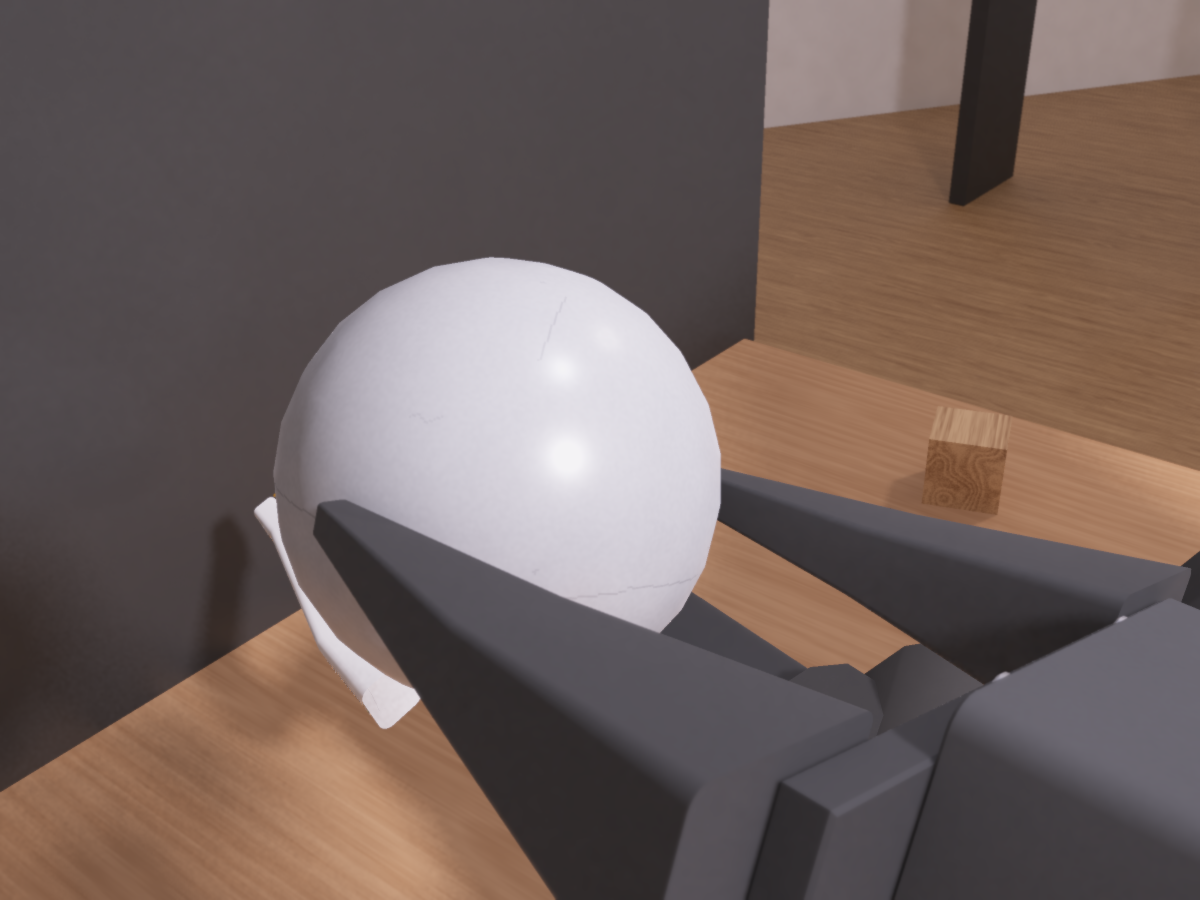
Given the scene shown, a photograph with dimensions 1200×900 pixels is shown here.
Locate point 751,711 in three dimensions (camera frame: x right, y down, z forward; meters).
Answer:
(0.014, 0.024, 0.122)

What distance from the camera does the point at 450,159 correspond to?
60.6cm

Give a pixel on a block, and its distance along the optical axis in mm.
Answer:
(966, 460), 668 mm

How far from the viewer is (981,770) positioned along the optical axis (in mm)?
122

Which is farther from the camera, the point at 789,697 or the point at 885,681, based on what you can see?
the point at 885,681

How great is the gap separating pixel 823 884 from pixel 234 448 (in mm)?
473

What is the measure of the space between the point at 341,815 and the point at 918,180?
3.110 m

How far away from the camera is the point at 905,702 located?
350mm

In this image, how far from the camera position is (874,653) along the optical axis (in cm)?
58.0

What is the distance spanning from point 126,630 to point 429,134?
0.807ft

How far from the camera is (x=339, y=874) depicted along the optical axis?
0.475 m

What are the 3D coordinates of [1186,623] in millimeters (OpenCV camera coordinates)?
(70, 21, 160)

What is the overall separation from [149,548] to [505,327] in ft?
1.308

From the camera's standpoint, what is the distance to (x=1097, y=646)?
0.145 m

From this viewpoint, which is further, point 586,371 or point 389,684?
point 389,684

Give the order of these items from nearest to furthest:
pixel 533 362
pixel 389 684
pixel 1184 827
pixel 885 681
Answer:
pixel 1184 827 < pixel 533 362 < pixel 885 681 < pixel 389 684

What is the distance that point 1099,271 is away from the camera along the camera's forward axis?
2819 mm

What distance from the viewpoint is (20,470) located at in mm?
480
